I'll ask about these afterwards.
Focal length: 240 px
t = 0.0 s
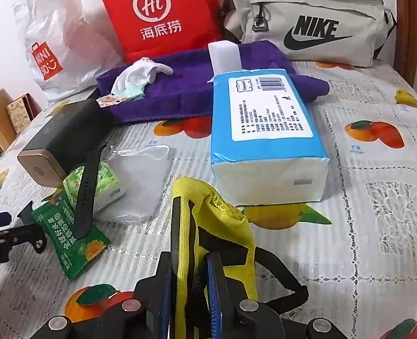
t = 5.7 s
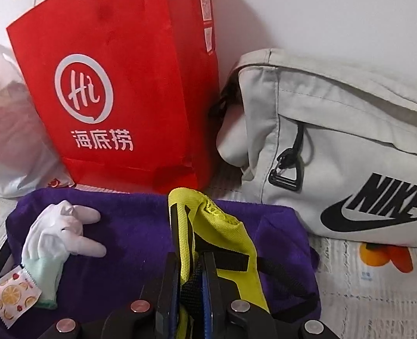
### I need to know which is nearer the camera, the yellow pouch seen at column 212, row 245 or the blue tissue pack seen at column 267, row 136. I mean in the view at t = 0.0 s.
yellow pouch

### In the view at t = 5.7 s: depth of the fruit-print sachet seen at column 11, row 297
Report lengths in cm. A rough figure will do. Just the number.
16

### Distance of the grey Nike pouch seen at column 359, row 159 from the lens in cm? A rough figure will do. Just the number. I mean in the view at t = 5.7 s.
18

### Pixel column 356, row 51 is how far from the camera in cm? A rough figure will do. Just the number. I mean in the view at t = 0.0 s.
37

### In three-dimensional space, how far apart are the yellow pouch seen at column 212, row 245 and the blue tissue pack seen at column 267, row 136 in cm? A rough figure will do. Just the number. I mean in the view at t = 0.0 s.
10

